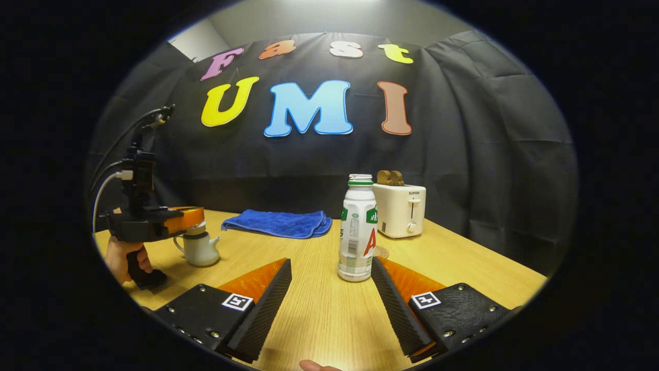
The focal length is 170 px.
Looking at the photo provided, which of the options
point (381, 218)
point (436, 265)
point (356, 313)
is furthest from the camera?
point (381, 218)

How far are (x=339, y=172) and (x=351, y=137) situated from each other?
161 millimetres

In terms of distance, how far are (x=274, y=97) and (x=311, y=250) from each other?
66.3 cm

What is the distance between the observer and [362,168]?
62.6cm

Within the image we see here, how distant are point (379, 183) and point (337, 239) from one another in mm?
246

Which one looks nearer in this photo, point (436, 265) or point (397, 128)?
point (436, 265)

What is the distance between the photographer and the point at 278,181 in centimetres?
61.5

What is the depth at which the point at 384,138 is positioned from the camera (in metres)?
0.624

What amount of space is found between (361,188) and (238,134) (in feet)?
2.014

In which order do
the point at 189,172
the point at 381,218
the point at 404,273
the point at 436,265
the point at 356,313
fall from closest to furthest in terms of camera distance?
1. the point at 404,273
2. the point at 356,313
3. the point at 436,265
4. the point at 381,218
5. the point at 189,172

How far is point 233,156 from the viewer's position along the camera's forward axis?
60.5cm

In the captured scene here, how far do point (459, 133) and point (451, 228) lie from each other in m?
0.501

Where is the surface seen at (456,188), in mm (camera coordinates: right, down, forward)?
(561, 13, 577)

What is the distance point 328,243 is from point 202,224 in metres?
0.310

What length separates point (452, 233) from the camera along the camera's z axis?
15.98 inches

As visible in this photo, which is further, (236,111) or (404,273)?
(236,111)

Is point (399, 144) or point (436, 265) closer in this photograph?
point (436, 265)

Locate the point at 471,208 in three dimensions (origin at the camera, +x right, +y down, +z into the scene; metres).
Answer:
(0.618, 0.106, 0.518)

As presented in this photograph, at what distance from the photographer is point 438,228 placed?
0.473 metres

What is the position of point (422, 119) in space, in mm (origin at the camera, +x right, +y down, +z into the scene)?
(429, -351, 627)

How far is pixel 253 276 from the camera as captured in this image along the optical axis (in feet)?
0.329

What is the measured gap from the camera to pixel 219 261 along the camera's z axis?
0.836 ft

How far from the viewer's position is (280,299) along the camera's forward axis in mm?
94
